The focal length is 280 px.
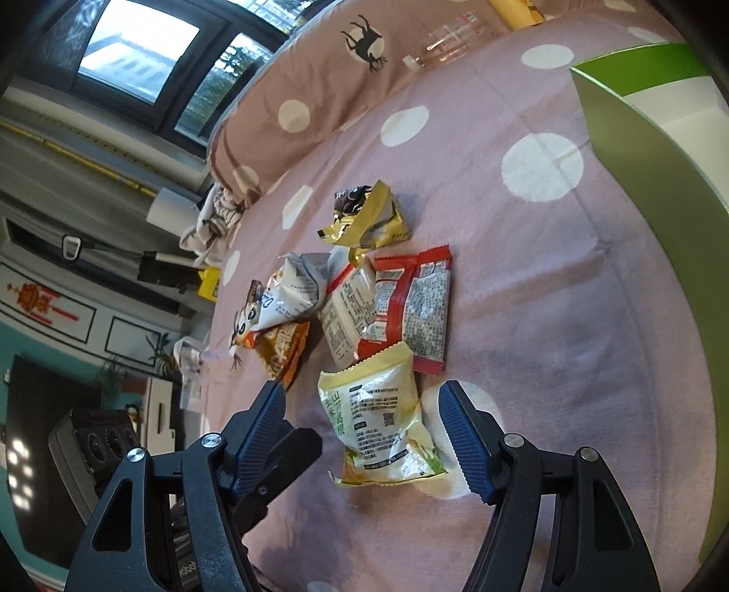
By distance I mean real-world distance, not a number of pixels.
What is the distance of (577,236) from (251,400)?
345 mm

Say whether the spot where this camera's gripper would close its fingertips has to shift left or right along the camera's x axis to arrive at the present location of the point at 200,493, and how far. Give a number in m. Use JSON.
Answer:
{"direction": "left", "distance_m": 0.040}

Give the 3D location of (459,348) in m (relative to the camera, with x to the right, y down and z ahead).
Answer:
(0.058, 0.022, 0.161)

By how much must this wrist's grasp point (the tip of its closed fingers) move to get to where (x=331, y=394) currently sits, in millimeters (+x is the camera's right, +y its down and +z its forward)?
(-20, 14, 37)

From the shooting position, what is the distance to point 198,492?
0.05m

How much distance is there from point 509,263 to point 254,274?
0.36 m

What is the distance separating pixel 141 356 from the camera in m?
1.74

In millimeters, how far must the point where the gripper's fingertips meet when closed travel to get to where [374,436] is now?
38

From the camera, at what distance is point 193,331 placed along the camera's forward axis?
2035 mm

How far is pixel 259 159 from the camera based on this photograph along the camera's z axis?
51.6 centimetres

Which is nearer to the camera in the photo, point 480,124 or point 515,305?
point 515,305

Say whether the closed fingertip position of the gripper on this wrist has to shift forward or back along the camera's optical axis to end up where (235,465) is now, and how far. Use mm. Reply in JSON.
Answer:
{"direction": "back", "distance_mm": 64}

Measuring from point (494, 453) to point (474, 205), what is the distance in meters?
0.17

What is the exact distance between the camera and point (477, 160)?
0.19 meters

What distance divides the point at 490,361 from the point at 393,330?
64mm

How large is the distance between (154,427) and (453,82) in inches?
89.89

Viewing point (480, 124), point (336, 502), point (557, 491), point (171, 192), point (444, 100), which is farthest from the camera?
point (171, 192)

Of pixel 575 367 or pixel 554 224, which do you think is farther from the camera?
pixel 554 224

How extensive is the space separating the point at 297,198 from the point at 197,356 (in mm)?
677

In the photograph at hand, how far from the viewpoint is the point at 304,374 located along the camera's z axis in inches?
10.00

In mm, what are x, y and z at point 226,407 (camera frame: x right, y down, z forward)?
(-185, 130, 333)

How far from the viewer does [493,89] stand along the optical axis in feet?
0.66

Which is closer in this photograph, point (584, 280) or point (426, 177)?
point (584, 280)

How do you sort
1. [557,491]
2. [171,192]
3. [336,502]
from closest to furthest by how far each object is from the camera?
[557,491]
[336,502]
[171,192]

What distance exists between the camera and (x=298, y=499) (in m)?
0.20

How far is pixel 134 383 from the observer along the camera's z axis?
1596mm

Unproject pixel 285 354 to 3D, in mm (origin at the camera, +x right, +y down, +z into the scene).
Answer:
(-71, 40, 250)
